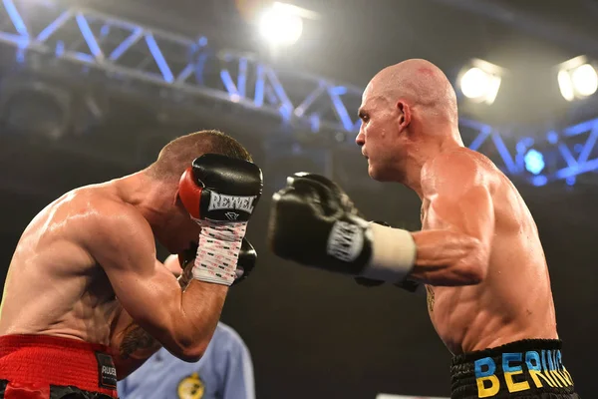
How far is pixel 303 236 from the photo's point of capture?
4.94 feet

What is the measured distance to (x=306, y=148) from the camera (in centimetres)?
593

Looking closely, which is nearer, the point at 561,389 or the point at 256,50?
the point at 561,389

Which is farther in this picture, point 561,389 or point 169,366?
point 169,366

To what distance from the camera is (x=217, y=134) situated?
2326mm

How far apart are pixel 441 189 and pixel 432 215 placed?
8 centimetres

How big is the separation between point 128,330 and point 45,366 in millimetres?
387

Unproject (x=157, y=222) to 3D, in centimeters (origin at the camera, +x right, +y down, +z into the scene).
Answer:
(-48, 8, 222)

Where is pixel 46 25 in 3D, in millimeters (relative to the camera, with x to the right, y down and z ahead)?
(-1912, -1316, 4957)

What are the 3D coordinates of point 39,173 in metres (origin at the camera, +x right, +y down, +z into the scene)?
(-1.99, -0.20, 5.02)

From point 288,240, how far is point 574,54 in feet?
19.7

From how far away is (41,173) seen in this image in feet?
16.5

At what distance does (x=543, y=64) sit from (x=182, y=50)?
371cm

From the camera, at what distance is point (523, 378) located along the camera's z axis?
174cm

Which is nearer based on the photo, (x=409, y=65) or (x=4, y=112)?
(x=409, y=65)

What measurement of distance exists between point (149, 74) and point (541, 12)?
3573 mm

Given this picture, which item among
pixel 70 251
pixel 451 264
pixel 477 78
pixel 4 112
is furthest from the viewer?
pixel 477 78

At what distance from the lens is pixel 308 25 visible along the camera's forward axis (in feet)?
18.6

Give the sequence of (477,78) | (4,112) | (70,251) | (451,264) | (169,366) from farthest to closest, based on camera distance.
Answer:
(477,78)
(4,112)
(169,366)
(70,251)
(451,264)

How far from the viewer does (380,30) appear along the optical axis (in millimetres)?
6074

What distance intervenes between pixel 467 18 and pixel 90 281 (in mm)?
4953

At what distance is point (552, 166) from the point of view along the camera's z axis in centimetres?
666

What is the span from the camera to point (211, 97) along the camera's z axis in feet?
18.1
